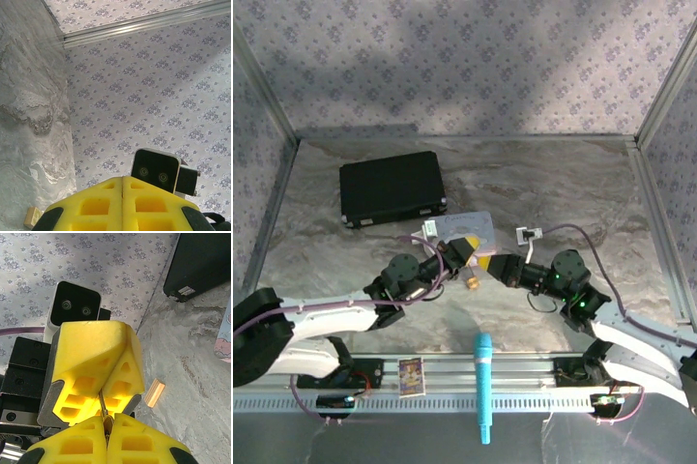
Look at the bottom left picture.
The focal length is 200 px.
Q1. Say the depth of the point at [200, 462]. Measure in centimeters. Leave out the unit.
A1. 28.9

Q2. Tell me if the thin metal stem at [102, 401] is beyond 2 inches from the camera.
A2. Yes.

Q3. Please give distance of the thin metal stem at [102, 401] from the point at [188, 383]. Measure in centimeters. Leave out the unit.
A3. 31.5

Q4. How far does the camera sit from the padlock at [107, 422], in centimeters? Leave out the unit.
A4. 8.3

